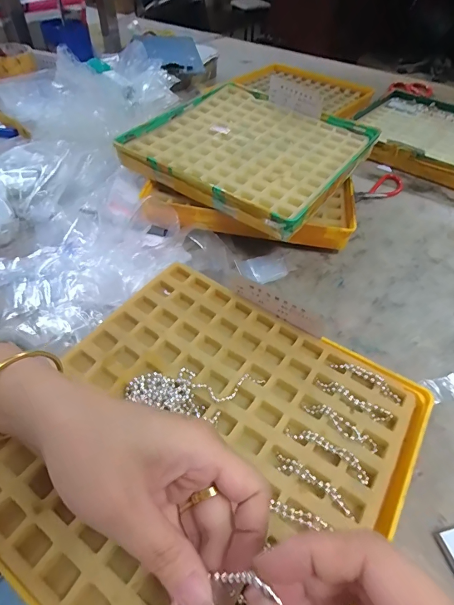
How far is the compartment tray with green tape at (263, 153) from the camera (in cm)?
51.1
